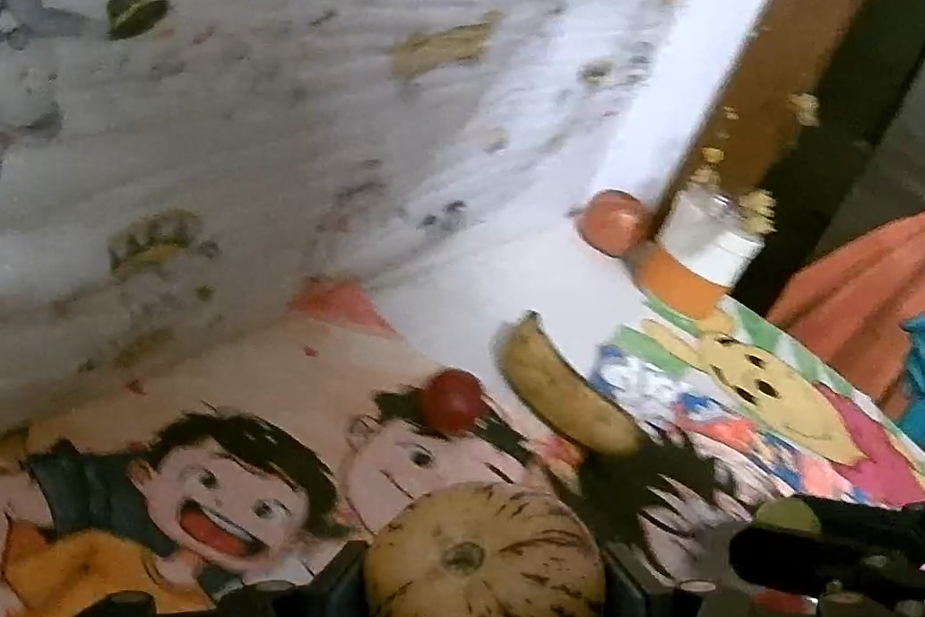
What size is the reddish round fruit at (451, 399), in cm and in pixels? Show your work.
True size ≈ 3.0 cm
Endpoints: (447, 370), (457, 434)
Apparent size = sqrt((457 - 447)^2 + (434 - 370)^2) = 65 px
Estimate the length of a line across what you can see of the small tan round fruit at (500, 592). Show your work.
True size ≈ 4.7 cm
Endpoints: (367, 592), (603, 592)
Apparent size = 603 - 367 = 236 px
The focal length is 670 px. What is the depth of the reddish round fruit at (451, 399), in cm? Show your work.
Depth = focal length * true size / apparent size = 670 * 3.0 / 65 = 30.9 cm
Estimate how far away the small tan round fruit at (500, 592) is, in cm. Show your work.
Depth = focal length * true size / apparent size = 670 * 4.7 / 236 = 13.3 cm
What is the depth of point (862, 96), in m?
0.664
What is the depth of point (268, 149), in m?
0.200
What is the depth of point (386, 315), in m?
0.371
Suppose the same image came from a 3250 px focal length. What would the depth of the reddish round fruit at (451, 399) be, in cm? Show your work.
Depth = focal length * true size / apparent size = 3250 * 3.0 / 65 = 150.0 cm
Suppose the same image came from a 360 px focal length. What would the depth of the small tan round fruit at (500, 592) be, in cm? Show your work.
Depth = focal length * true size / apparent size = 360 * 4.7 / 236 = 7.2 cm
